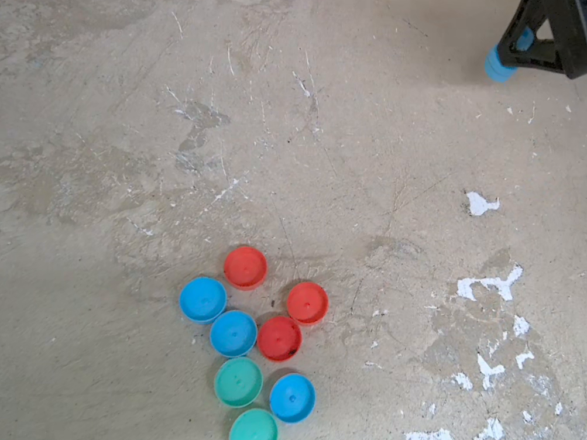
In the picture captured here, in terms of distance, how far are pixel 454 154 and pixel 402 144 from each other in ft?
0.152

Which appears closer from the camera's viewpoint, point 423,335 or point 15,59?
point 423,335

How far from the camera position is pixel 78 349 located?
0.246 metres

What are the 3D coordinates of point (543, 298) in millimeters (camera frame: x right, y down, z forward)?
(195, 56, 268)

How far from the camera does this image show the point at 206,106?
32.4cm

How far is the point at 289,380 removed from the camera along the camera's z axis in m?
0.233

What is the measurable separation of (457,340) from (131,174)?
24.3 cm

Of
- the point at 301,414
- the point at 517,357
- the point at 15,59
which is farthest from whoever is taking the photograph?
the point at 15,59

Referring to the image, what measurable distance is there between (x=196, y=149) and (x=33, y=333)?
0.141m

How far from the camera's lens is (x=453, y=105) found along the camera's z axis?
346mm

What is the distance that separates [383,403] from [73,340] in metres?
0.180

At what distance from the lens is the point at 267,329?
24.8cm

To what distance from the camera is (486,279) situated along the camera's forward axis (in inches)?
10.74

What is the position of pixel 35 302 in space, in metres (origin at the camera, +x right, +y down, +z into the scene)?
(-0.138, 0.045, 0.257)

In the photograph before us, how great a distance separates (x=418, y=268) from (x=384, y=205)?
53 mm

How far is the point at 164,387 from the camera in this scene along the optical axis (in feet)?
0.779

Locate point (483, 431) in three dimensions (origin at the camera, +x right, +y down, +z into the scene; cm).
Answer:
(12.4, 13.0, 22.6)

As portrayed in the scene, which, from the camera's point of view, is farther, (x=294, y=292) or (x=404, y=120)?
(x=404, y=120)

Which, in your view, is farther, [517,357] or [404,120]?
[404,120]

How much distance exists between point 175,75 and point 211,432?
24.0 centimetres

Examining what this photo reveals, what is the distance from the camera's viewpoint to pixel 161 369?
242 millimetres

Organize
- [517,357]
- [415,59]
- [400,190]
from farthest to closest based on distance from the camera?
1. [415,59]
2. [400,190]
3. [517,357]

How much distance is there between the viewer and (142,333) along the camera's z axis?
251 mm
